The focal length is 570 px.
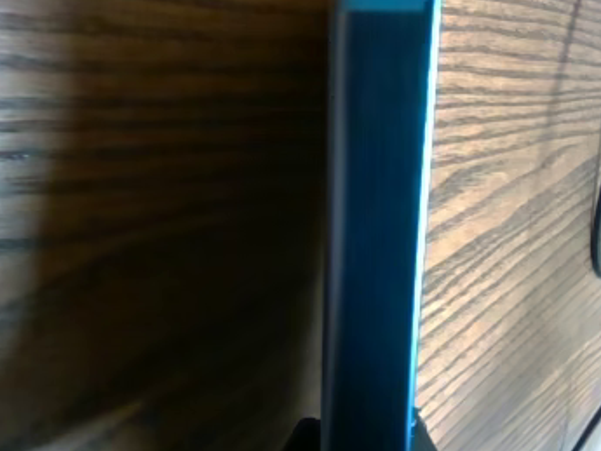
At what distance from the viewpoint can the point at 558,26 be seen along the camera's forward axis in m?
0.180

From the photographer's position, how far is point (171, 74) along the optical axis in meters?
0.086

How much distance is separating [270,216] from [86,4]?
0.048 meters

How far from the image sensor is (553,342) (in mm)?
263

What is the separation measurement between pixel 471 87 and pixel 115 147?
10.2cm

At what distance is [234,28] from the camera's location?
92 mm

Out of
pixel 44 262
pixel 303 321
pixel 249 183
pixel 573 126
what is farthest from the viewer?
pixel 573 126

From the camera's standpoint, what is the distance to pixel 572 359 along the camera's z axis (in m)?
0.299

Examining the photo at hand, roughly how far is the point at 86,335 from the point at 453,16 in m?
0.108

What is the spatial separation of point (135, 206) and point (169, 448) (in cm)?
4.7

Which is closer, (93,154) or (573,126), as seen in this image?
(93,154)

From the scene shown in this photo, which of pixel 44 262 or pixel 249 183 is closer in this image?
pixel 44 262

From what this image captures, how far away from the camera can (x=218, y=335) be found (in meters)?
0.106

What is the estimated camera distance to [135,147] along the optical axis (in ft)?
0.278

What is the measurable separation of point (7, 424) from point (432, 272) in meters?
0.112

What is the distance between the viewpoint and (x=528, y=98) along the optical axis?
177 millimetres

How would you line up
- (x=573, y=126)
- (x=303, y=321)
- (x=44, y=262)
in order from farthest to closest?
(x=573, y=126)
(x=303, y=321)
(x=44, y=262)

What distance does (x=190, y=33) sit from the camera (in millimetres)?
87

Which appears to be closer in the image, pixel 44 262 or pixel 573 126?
pixel 44 262

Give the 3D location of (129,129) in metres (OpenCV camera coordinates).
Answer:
(-0.024, -0.014, 0.084)

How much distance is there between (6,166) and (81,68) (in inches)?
0.62

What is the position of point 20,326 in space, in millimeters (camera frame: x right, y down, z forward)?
(-38, 14, 79)

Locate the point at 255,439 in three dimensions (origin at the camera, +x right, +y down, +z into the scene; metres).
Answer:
(-0.010, 0.046, 0.121)
